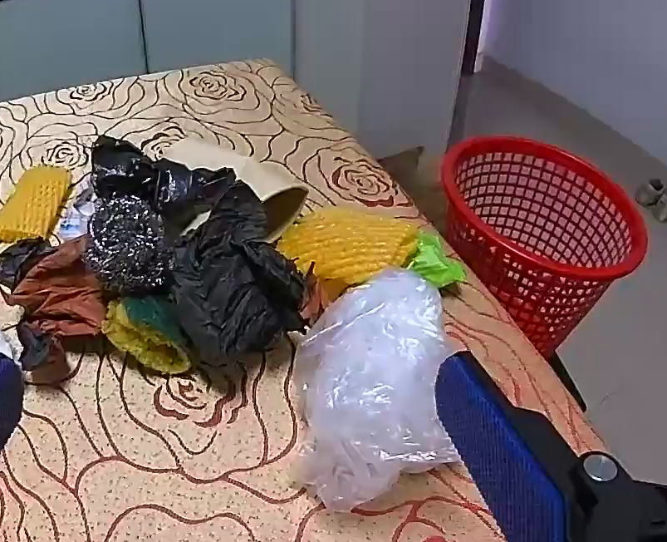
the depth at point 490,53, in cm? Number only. 235.7
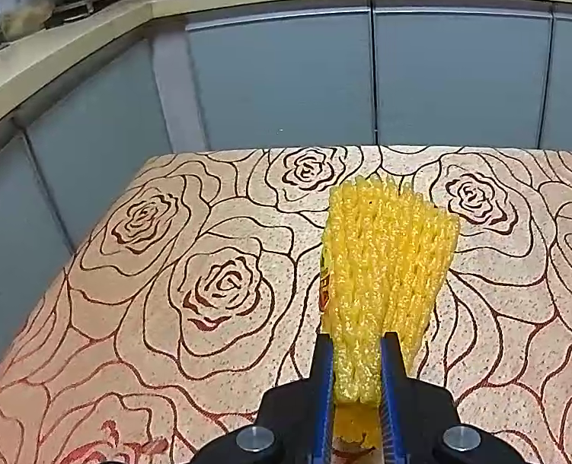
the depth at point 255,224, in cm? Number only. 34.3
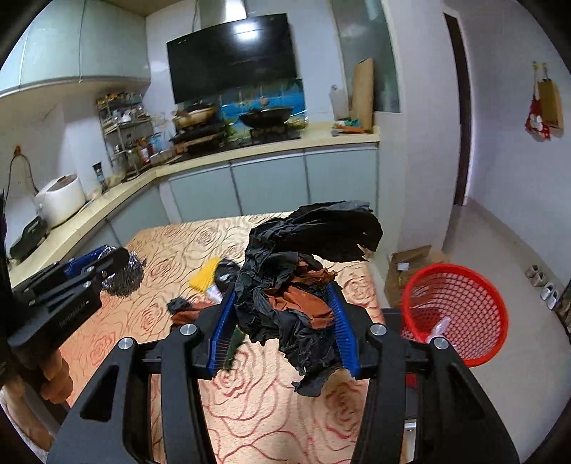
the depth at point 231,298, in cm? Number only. 10.0
